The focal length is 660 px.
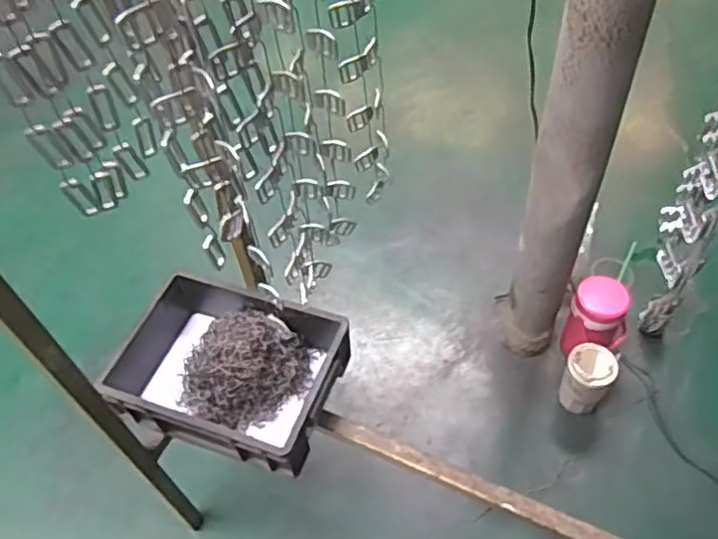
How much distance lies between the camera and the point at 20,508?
4.764 feet

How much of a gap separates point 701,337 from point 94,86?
4.753 feet

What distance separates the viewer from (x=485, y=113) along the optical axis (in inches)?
82.31

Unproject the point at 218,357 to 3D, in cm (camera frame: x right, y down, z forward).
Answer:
(-22.5, 14.1, 108.8)

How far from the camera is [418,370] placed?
1579mm

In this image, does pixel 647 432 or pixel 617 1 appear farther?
pixel 647 432

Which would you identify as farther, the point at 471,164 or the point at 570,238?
the point at 471,164

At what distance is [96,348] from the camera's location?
1734 mm

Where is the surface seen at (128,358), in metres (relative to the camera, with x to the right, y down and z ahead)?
(-0.394, 0.152, 1.168)

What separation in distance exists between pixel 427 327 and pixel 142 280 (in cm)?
77.5

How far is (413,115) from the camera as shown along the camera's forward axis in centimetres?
230.4

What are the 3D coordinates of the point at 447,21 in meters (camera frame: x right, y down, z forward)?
(0.350, -0.980, 2.565)

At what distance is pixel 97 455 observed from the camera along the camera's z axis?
1.472m

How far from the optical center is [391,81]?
2.506 m

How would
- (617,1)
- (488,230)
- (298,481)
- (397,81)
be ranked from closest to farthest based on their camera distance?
1. (617,1)
2. (298,481)
3. (488,230)
4. (397,81)

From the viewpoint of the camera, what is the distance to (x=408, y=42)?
2.623m

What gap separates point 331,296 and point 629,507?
2.820 ft

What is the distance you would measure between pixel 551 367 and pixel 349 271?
58.7 cm

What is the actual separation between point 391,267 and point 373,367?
0.311 m

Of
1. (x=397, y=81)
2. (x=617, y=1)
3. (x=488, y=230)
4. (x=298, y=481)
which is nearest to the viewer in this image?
(x=617, y=1)

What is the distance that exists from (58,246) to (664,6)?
2.150 m

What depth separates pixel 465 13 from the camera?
2523 millimetres

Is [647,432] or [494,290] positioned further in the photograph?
[494,290]
